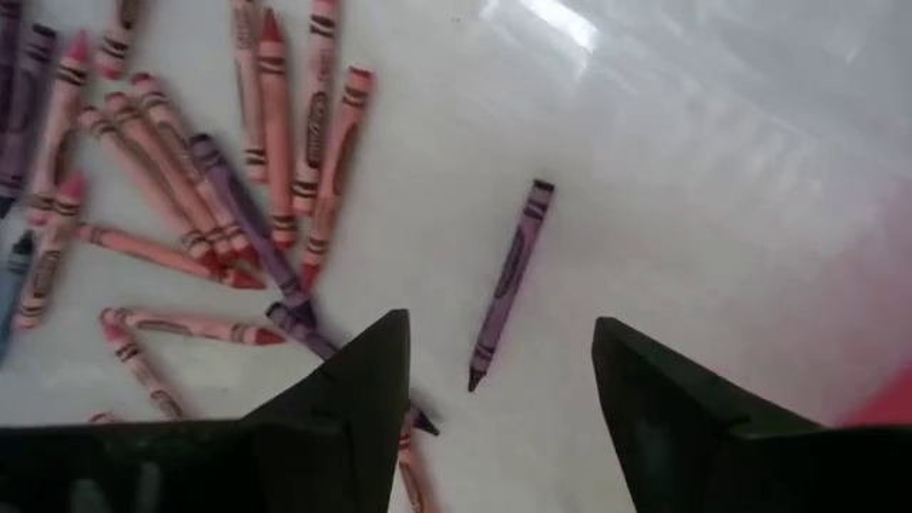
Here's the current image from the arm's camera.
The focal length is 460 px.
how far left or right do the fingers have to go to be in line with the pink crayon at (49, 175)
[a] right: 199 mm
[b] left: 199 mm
[b]
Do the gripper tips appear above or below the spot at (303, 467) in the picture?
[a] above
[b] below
[a]
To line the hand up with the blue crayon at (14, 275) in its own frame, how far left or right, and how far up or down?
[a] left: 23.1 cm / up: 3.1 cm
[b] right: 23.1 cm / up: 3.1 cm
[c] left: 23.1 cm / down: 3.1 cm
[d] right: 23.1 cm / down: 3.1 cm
[c]
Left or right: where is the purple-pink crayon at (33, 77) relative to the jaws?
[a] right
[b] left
[b]
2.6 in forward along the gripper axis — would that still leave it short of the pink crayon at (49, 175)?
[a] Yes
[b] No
[a]
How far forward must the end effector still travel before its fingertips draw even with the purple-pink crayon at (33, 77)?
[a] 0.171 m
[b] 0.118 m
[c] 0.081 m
[b]
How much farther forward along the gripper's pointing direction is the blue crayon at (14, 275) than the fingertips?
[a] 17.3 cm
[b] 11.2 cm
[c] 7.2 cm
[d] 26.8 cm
[b]
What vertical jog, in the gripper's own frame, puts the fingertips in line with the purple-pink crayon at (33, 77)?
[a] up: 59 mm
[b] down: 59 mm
[a]
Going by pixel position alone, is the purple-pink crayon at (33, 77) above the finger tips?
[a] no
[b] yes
[b]
